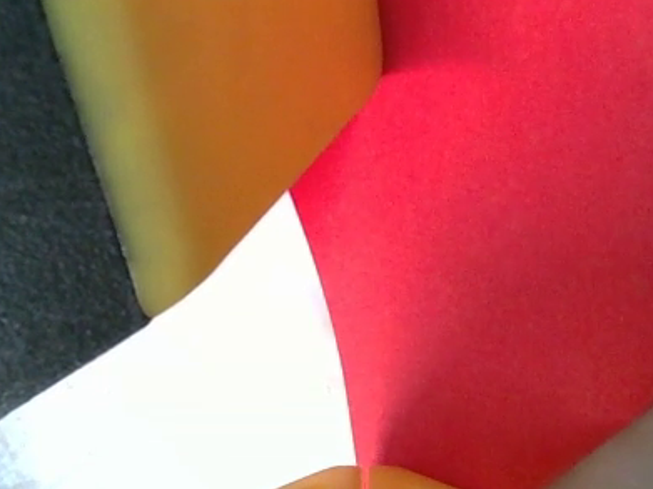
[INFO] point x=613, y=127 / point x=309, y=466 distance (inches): 3.1
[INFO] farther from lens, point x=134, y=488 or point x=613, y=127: point x=134, y=488
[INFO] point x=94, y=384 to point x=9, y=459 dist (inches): 6.5
